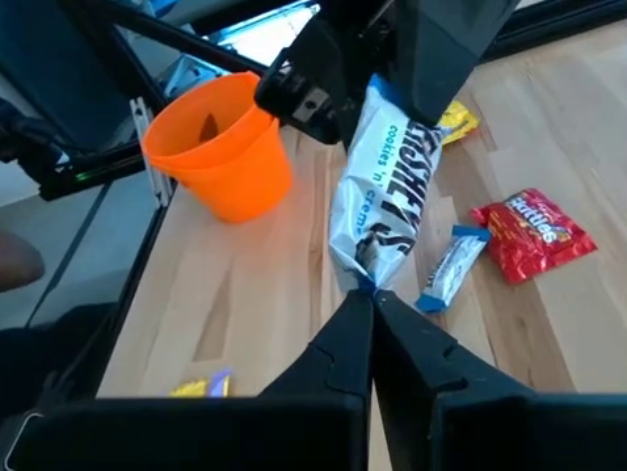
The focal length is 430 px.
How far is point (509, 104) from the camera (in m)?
0.471
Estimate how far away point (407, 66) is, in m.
0.133
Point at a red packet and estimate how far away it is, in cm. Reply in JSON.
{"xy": [538, 240], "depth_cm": 33.7}
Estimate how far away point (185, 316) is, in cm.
42.9
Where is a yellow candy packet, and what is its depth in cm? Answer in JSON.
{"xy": [459, 122], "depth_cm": 46.8}
